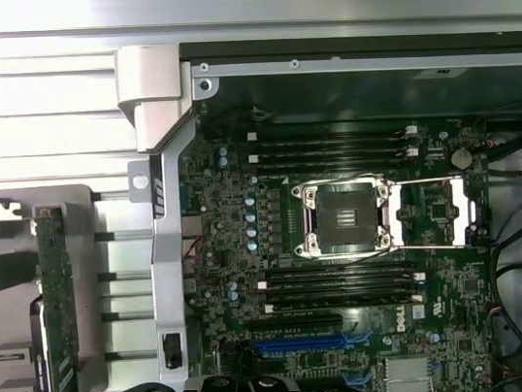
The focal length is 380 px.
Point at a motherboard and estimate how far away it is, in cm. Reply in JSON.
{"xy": [337, 238], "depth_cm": 36.1}
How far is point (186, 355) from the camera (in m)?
0.212
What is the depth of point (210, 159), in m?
0.358
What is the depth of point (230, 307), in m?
0.363
